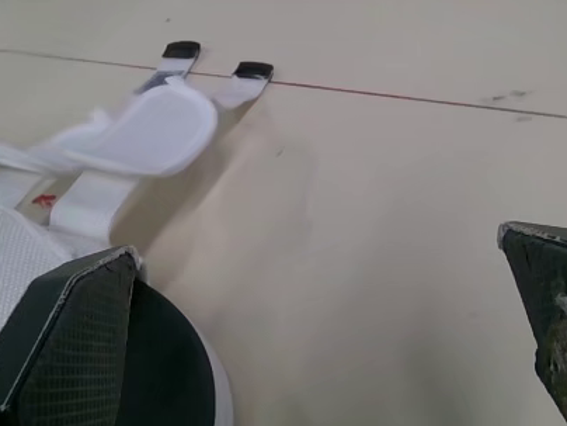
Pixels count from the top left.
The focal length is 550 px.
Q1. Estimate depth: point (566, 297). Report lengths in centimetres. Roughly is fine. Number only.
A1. 8

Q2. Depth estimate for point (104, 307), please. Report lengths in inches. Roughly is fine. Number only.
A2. 3

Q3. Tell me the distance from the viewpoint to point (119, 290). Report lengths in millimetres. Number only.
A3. 94

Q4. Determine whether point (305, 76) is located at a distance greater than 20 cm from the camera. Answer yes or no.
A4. yes

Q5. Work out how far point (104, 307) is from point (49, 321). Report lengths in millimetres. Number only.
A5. 16

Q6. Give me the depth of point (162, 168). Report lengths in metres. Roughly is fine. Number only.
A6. 0.21

